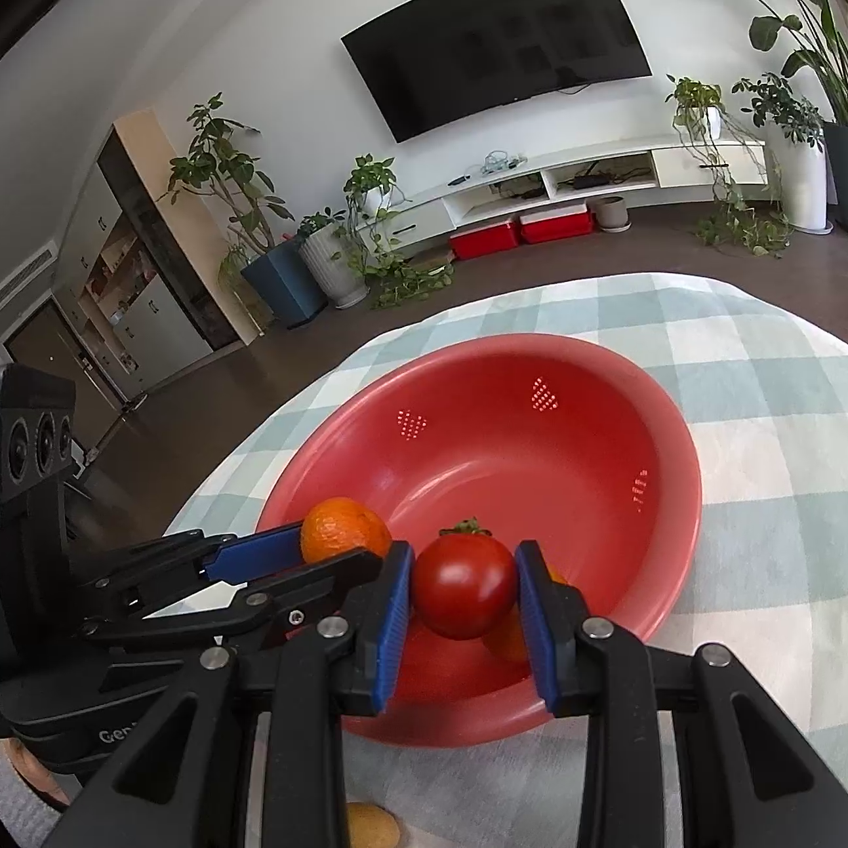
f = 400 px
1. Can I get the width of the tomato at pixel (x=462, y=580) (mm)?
Around 32 millimetres.
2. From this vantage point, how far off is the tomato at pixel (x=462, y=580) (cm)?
Around 10.3 centimetres.
